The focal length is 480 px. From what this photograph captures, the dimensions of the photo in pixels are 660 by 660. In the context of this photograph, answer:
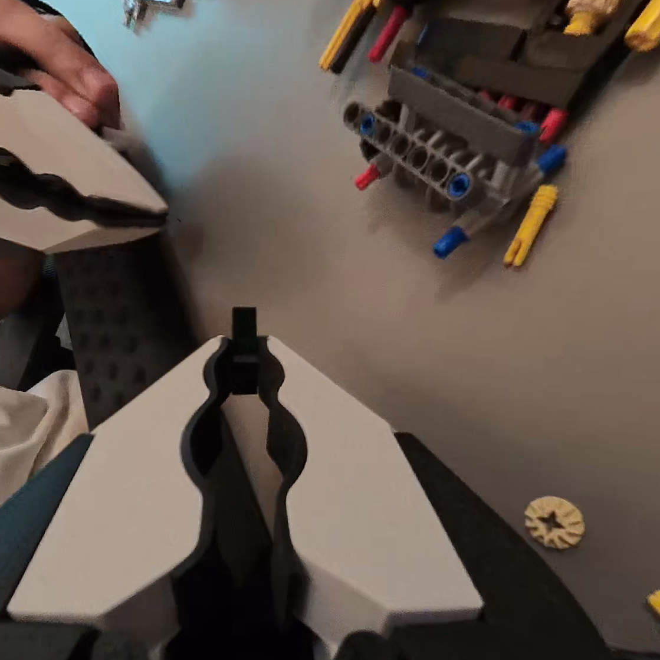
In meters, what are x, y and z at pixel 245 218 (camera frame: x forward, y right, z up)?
(0.234, -0.043, 0.051)

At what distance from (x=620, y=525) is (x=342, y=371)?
0.092m

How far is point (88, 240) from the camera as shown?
0.183m

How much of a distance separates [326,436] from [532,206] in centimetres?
9.2

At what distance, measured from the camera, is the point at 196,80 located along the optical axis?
28.6cm

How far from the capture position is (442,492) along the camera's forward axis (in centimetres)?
8.3

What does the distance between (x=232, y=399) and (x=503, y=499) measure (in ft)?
0.399

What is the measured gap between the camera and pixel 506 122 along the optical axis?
0.137 metres

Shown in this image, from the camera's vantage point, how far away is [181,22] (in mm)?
309

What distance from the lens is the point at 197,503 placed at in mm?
73

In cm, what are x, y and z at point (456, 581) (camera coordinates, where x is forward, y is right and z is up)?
(6.7, 1.8, -3.6)

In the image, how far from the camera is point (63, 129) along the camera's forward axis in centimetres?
16.5

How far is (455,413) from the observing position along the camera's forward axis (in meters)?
0.150

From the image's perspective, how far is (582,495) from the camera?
0.126 m

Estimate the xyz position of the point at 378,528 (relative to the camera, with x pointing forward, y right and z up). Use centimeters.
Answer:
(7.4, 0.7, -3.2)

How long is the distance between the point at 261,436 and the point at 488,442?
93 mm
